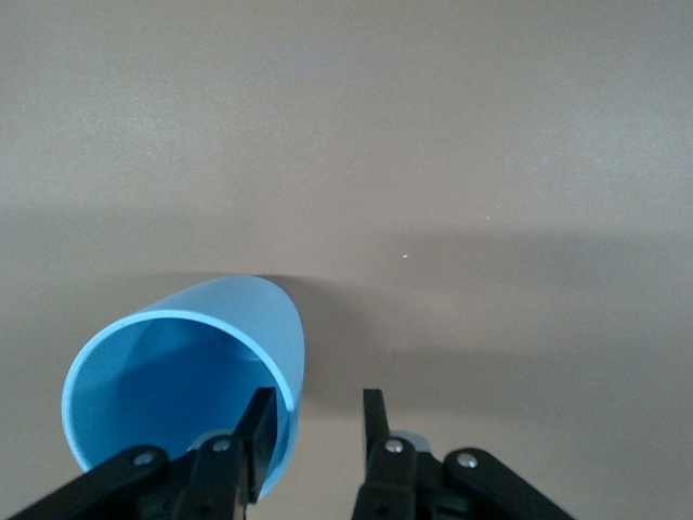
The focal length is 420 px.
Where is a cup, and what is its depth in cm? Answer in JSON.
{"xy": [171, 374], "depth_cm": 20.2}
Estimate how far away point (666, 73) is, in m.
0.211
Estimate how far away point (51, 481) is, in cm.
26.7
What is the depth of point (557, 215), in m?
0.226
